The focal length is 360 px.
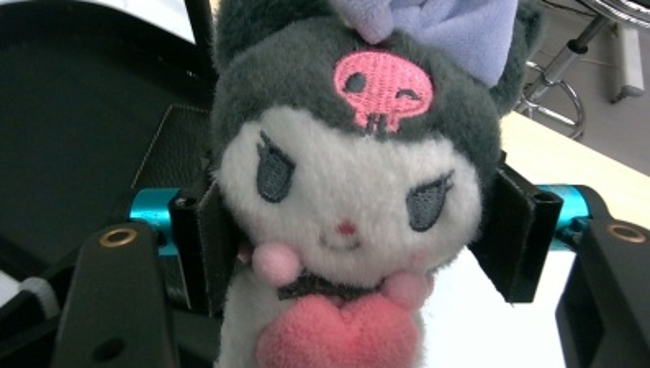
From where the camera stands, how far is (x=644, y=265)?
0.202ft

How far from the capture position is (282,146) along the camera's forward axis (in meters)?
0.07

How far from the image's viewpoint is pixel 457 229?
0.08 m

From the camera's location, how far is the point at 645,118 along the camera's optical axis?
48.90 inches

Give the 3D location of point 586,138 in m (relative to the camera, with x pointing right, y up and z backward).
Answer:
(0.852, 0.149, -1.162)

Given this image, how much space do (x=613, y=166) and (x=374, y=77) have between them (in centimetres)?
28.1

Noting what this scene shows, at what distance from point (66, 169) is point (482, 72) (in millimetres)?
219

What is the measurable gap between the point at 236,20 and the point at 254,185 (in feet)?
0.13

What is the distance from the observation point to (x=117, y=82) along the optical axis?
0.767 feet

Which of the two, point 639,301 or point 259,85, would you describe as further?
point 259,85

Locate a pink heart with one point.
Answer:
(343, 337)

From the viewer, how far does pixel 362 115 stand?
7.3 centimetres

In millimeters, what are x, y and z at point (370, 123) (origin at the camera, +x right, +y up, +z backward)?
(9, 12, -72)

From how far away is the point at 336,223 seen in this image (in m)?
0.07

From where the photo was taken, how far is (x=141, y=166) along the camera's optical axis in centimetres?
20.5

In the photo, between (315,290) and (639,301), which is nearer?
(639,301)

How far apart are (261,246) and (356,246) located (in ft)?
0.07

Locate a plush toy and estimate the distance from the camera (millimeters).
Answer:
[346,193], 73 millimeters

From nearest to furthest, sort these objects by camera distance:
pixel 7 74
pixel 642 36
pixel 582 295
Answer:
pixel 582 295 → pixel 7 74 → pixel 642 36

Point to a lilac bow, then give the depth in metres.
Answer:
(431, 18), 0.082 metres
